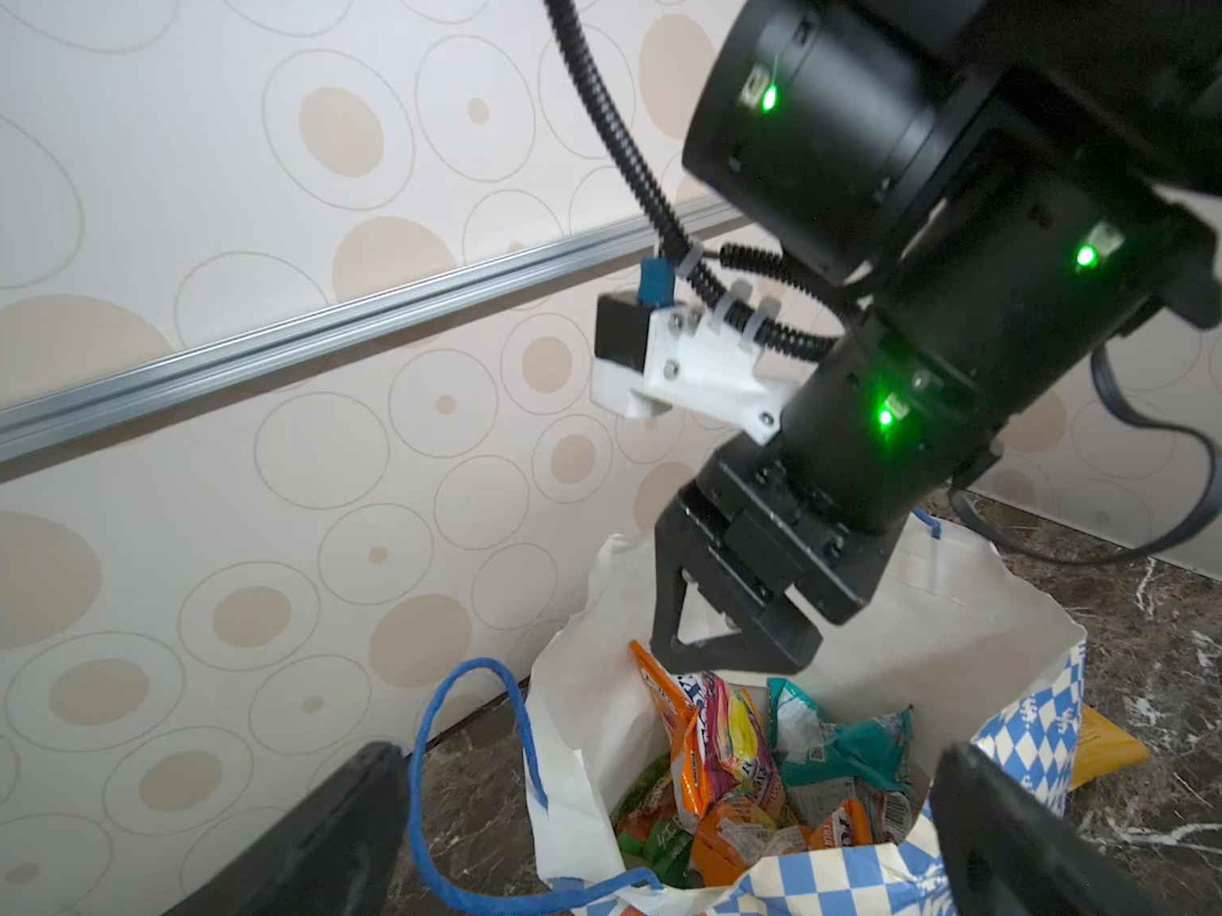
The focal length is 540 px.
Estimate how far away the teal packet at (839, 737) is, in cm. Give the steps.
True span ≈ 11.2 cm
Opposite edges: (769, 731), (909, 743)
Span in pixels = √((909 − 769)² + (743 − 731)²) = 141 px
Depth = focal length × true span / span in pixels = 540 × 11.2 / 141 = 42.9 cm
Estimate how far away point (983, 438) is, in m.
0.16
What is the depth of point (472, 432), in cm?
56.2
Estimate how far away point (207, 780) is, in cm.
50.7
